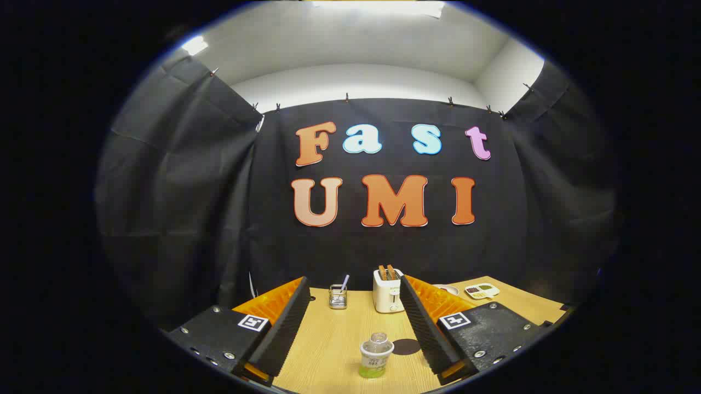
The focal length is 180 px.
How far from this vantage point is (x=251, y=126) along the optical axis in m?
0.998

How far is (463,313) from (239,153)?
1.199 meters

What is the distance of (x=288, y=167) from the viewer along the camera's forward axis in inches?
38.41

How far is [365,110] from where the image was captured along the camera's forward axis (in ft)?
3.413

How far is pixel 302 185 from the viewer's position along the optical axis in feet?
3.118

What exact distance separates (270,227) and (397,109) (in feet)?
3.829

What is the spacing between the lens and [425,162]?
3.116 feet

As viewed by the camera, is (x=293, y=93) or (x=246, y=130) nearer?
(x=246, y=130)

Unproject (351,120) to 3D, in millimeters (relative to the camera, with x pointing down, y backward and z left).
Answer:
(-607, -1023, 27)

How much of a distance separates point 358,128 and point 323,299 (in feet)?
3.509

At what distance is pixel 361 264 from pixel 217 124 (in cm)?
119.9

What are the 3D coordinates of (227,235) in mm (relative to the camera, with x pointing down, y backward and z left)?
(185, -751, 672)

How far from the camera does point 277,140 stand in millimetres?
1016

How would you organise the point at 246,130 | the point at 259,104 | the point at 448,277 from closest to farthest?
the point at 448,277 → the point at 246,130 → the point at 259,104

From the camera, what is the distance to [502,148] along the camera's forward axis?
960 mm

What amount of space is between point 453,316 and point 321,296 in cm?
77.6

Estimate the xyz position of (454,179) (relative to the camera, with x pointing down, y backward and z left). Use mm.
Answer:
(-167, -924, -577)

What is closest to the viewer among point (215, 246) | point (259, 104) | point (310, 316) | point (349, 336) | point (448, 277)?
point (349, 336)

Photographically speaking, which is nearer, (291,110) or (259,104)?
(291,110)

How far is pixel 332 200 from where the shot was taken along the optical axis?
0.929m

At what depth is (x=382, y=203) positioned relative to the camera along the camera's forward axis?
0.909 metres

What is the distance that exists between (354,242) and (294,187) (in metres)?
0.469

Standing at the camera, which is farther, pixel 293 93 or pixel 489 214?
pixel 293 93
